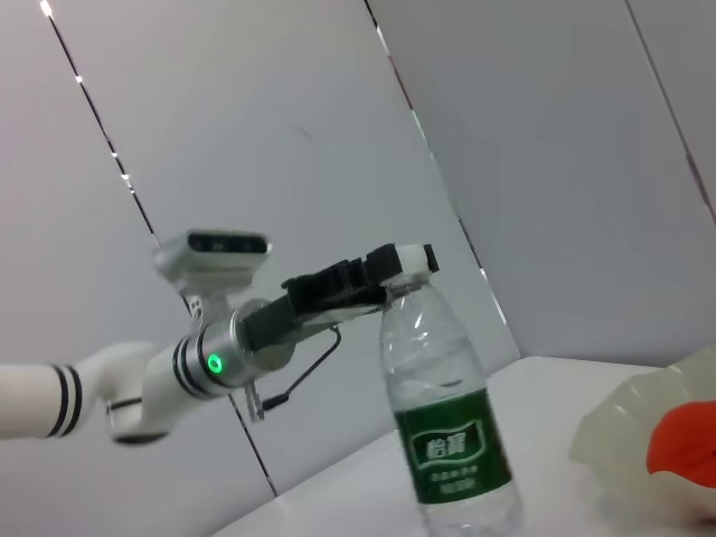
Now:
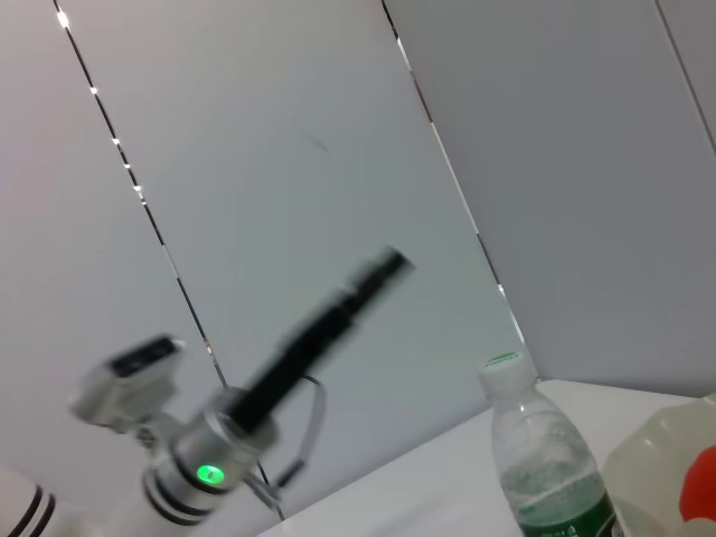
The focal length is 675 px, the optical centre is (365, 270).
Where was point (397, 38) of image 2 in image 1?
[377, 27]
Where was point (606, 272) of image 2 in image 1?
[581, 251]
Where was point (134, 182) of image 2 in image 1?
[122, 171]
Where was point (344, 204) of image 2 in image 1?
[328, 190]
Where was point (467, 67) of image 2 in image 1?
[445, 55]
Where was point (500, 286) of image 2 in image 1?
[482, 270]
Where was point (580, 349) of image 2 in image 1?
[557, 326]
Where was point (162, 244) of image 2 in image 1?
[152, 232]
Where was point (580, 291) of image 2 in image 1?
[556, 270]
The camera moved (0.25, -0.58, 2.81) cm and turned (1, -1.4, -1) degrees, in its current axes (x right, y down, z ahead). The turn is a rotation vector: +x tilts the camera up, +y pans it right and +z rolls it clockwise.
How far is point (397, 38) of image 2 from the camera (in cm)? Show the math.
Same point in image 1: (377, 27)
Lens distortion: small
With the camera's turn undone = (377, 27) rotated by (-1, 1.4, 1) degrees = (398, 40)
Shift in y = 40 - 38 = 2 px, too small to triangulate
Depth by eye ≈ 93.0 cm
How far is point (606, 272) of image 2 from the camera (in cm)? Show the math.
Same point in image 1: (581, 251)
Lens distortion: small
With the camera's turn undone = (581, 251) rotated by (-1, 1.4, 1) degrees = (599, 267)
Shift in x = 599 - 606 = -7 px, too small to triangulate
Depth by eye ≈ 76.3 cm
